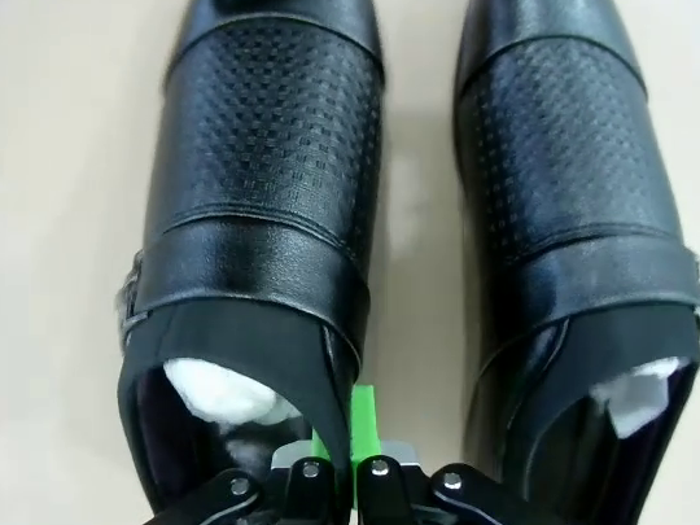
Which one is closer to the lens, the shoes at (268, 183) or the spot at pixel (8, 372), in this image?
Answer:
The shoes at (268, 183), it seems.
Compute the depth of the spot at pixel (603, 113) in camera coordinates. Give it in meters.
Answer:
Depth: 0.137 m.
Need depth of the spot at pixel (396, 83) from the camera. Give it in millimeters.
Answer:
Its depth is about 187 mm.
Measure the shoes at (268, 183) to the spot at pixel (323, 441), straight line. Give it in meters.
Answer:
Roughly 0.066 m.
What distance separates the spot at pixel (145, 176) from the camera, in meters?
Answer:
I'd say 0.192 m.
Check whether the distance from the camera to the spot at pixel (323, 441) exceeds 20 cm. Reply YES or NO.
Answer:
NO.
